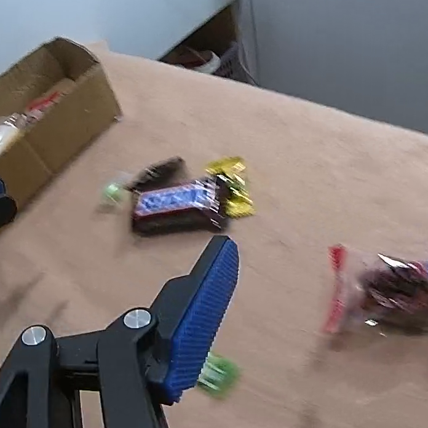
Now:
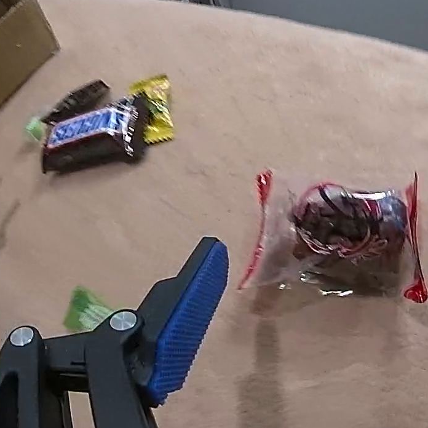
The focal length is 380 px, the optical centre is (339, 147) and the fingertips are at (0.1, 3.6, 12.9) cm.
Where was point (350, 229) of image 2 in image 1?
[407, 288]
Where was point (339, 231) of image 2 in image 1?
[399, 290]
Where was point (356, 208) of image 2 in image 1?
[410, 273]
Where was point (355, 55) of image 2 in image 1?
[397, 146]
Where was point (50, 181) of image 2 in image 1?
[135, 242]
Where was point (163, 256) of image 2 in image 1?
[254, 310]
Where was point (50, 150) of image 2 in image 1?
[140, 217]
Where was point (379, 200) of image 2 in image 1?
[424, 267]
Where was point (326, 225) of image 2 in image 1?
[390, 286]
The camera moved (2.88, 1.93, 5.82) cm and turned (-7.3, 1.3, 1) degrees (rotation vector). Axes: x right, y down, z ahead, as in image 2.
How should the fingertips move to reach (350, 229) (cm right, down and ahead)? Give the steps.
Match in image 1: (407, 288)
Lens distortion: too large to triangulate
Depth ≈ 13.6 cm
Right of the camera = (x - centre x) * depth / focal length = (350 - 339) * 13.6 / 380 = 0.4 cm
Down from the camera = (y - centre y) * depth / focal length = (229 - 147) * 13.6 / 380 = 2.9 cm
From the fingertips = (right, down, depth) - fingertips = (0.4, 2.9, 13.6) - (0.1, 3.6, 12.9) = (0.3, -0.7, 0.7) cm
Is that point where the fingertips would close? maybe
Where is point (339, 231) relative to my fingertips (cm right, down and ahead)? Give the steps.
Match in image 1: (399, 290)
Lens distortion: too large to triangulate
Depth ≈ 13.7 cm
Right of the camera = (x - centre x) * depth / focal length = (339 - 339) * 13.7 / 380 = 0.0 cm
Down from the camera = (y - centre y) * depth / focal length = (231 - 147) * 13.7 / 380 = 3.0 cm
From the fingertips = (right, down, depth) - fingertips = (0.0, 3.0, 13.7) - (0.1, 3.6, 12.9) = (-0.1, -0.6, 0.8) cm
Is that point where the fingertips would close? maybe
